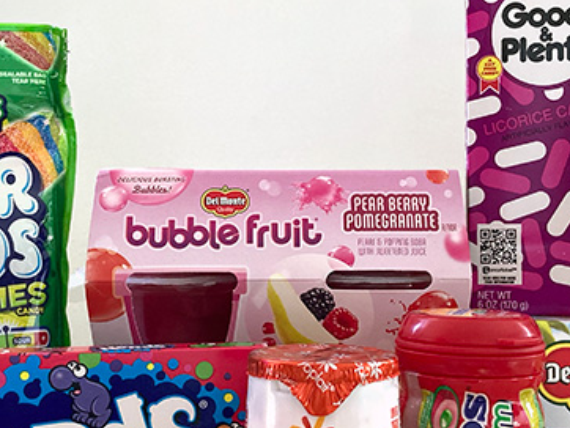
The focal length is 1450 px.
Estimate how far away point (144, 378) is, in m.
0.570
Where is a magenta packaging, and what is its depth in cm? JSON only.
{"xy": [545, 136], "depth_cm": 64.9}
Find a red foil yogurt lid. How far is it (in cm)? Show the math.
Location: (322, 372)
Edge pixels: (247, 370), (399, 372)
Size in the image = sqrt((399 - 247)^2 + (372 - 370)^2) = 152 px
Physical size ≈ 5.4 cm
Distance = focal length * physical size / size in the image = 1450 * 5.4 / 152 = 51.5 cm
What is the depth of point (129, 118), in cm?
76.4
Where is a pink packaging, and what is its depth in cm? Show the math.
Location: (273, 255)
Edge pixels: (87, 261), (465, 249)
Size in the image = sqrt((465 - 87)^2 + (261 - 249)^2) = 378 px
Physical size ≈ 16.5 cm
Distance = focal length * physical size / size in the image = 1450 * 16.5 / 378 = 63.3 cm
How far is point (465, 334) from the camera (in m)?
0.549
